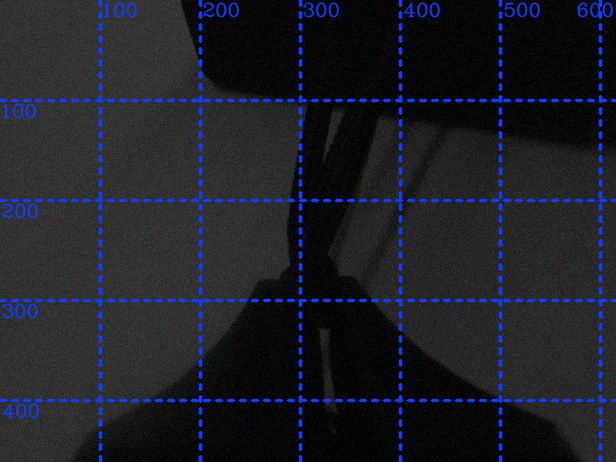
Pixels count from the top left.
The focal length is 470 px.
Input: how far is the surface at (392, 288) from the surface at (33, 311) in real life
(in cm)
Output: It comes to 19 cm.
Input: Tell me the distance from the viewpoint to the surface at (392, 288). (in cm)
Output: Estimated at 25 cm.
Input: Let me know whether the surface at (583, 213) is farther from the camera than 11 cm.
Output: yes
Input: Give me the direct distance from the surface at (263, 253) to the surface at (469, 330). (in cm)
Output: Roughly 11 cm in a straight line.
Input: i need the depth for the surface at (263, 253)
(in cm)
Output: Estimated at 27 cm.
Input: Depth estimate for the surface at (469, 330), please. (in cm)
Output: 24 cm or so.
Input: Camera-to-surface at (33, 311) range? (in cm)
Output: Somewhere near 26 cm.
